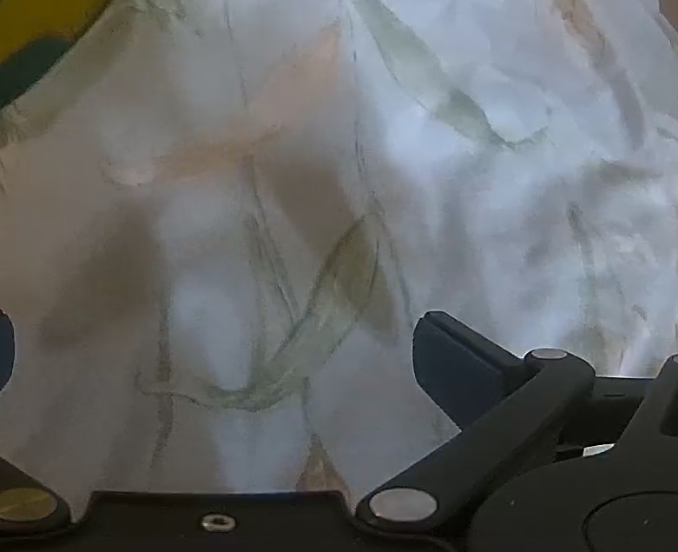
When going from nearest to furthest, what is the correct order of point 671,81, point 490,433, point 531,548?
1. point 531,548
2. point 490,433
3. point 671,81

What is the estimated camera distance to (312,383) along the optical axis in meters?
0.176

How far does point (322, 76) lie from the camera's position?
21.0cm

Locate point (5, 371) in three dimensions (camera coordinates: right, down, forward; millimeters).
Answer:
(-66, 22, 118)

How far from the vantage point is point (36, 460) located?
15.5cm

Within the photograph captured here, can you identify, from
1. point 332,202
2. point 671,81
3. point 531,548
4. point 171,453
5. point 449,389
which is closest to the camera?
point 531,548

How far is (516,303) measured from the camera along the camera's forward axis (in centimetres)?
20.0

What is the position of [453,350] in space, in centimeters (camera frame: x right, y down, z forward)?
(2.2, 1.4, 12.2)

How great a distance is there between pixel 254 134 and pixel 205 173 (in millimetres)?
21

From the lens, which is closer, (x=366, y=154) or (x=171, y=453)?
(x=171, y=453)

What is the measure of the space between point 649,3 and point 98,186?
0.281 m

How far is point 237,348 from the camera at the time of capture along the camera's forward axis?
0.575 ft

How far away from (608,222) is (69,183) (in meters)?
0.186

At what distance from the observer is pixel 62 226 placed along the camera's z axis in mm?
179

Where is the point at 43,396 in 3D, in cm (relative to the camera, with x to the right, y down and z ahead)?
(-7.8, 3.5, 16.1)

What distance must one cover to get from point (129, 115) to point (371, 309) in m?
0.097

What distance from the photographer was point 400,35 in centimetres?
22.5

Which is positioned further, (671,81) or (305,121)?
(671,81)

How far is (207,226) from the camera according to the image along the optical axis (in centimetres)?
18.6

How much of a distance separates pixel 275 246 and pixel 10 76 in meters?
0.104

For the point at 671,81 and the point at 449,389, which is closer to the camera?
the point at 449,389

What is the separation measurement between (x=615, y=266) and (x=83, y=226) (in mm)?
177

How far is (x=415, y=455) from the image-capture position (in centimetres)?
17.6
